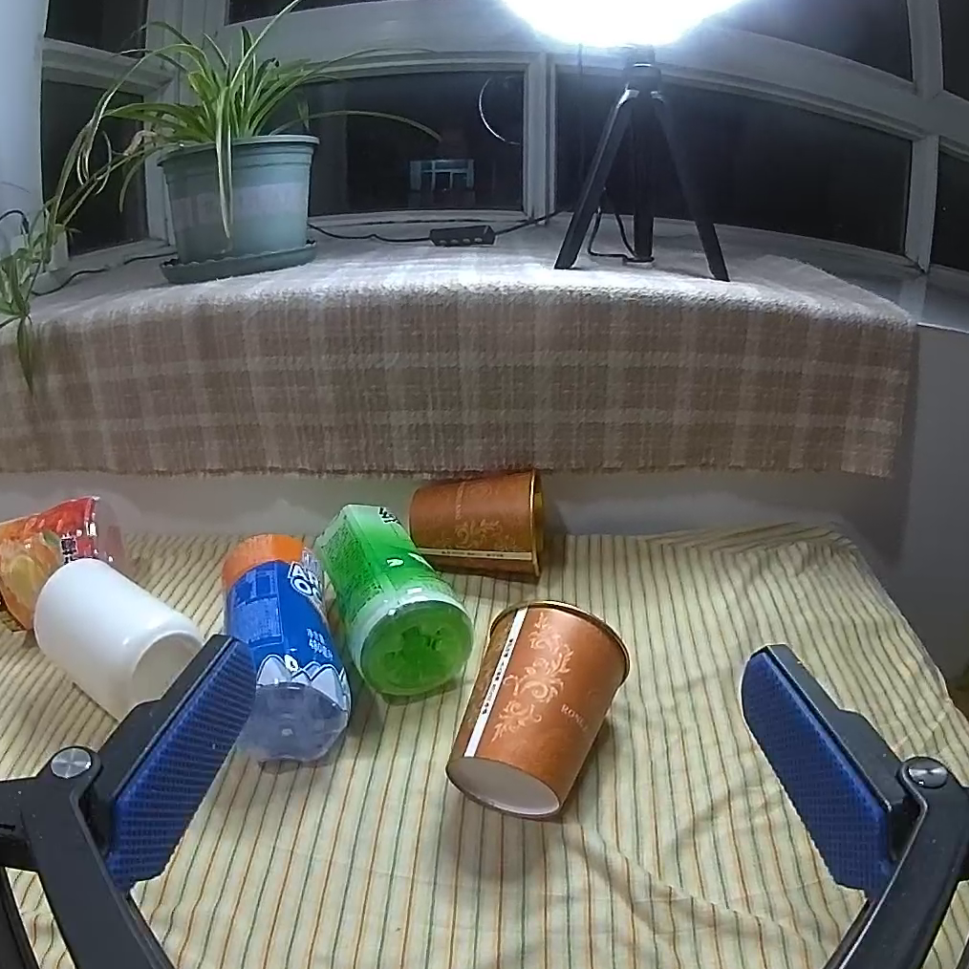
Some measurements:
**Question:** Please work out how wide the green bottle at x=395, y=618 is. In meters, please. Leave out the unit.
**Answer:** 0.059

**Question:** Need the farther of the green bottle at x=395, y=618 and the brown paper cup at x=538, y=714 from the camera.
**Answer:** green bottle

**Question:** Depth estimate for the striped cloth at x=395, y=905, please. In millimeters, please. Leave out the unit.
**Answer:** 193

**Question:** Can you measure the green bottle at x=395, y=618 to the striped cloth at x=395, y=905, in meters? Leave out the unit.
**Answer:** 0.139

